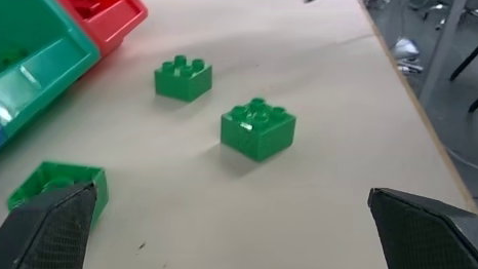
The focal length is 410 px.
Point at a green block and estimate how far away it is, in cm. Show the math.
Pixel: (259, 129)
Opposite edges: (227, 113), (289, 144)
Apparent span = sqrt((289 - 227)^2 + (144 - 113)^2) = 69 px
Actual span ≈ 4.1 cm
Depth = focal length * actual span / apparent span = 410 * 4.1 / 69 = 24.4 cm
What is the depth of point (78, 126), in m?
0.265
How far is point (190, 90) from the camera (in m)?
0.292
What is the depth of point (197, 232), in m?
0.186
